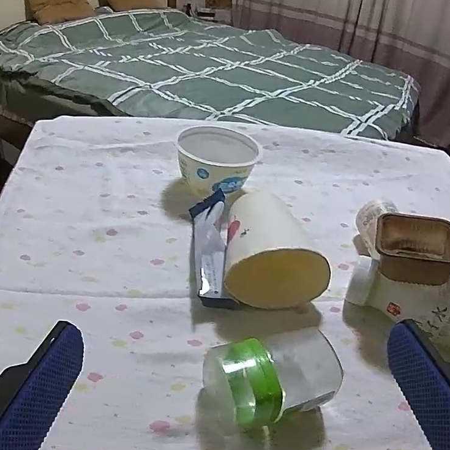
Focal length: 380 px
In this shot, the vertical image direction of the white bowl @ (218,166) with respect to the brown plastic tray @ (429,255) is up.
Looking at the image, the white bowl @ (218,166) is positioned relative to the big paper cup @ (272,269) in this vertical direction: up.
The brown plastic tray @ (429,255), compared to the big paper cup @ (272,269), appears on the right side in the image.
